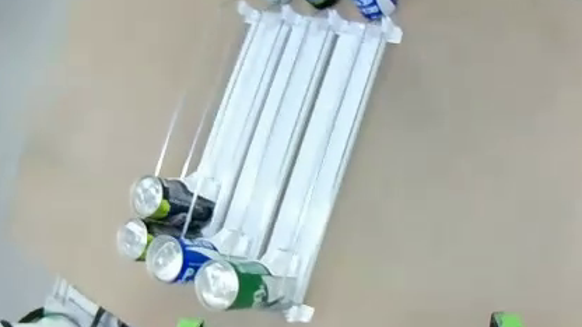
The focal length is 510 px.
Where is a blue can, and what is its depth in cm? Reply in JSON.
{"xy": [174, 259], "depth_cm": 51.0}
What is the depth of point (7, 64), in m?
2.54
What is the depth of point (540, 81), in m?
0.56
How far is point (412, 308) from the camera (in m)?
0.56
